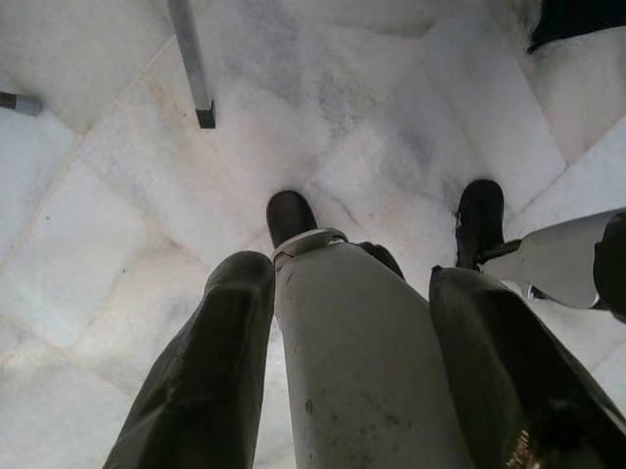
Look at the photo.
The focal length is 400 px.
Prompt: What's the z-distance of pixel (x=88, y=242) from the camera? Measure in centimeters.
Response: 59.9 centimeters

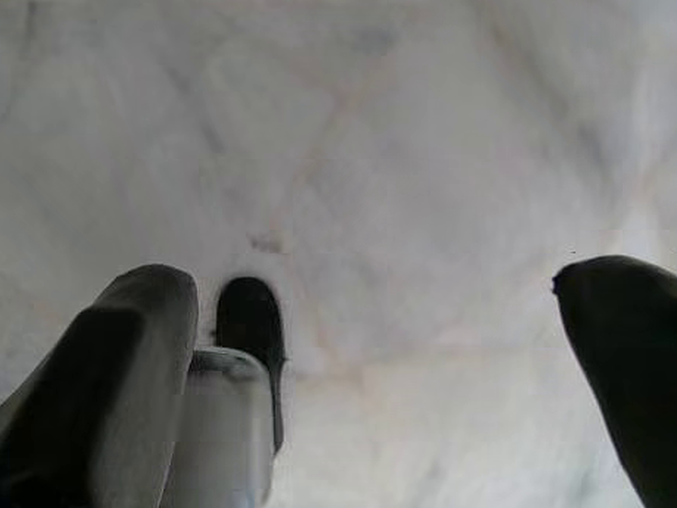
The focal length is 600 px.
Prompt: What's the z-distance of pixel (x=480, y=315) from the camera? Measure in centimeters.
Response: 66.4 centimeters

